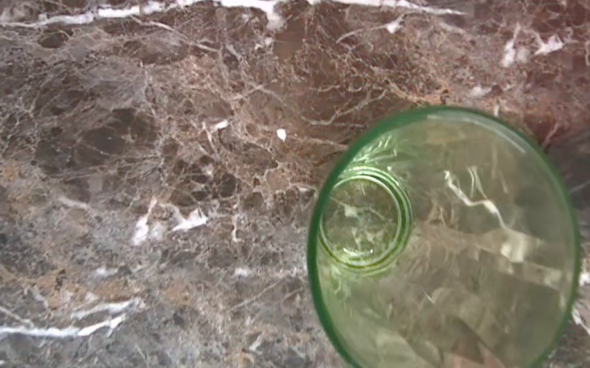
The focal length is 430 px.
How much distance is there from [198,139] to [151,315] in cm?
10.0

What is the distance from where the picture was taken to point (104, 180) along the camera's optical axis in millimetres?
261

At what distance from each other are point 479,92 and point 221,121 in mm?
164

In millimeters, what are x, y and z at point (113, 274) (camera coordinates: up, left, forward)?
(-49, 105, 261)

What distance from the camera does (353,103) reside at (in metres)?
0.27

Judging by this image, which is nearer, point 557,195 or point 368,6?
point 557,195

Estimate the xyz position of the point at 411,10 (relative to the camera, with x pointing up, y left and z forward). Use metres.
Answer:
(0.104, -0.074, 0.269)

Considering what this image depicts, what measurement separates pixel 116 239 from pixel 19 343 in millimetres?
76

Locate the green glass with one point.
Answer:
(443, 253)

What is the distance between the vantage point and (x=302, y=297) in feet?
0.87

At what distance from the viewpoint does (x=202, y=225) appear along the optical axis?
0.26m

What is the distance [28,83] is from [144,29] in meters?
0.07

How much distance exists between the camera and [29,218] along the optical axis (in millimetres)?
260

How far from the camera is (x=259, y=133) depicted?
0.27 m

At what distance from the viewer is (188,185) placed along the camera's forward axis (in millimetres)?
263

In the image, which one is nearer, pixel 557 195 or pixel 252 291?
pixel 557 195

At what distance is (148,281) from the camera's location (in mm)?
262

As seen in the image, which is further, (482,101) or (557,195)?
(482,101)
